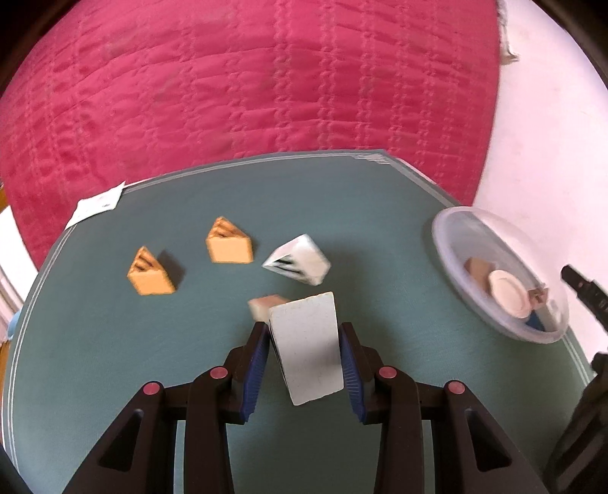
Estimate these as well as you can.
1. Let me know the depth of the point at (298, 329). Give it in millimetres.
roughly 99 mm
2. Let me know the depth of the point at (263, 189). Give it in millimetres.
roughly 349 mm
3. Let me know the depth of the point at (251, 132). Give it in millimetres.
roughly 444 mm
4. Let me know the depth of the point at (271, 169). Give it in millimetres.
roughly 408 mm
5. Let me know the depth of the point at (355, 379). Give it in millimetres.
roughly 80 mm
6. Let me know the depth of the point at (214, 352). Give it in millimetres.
roughly 163 mm
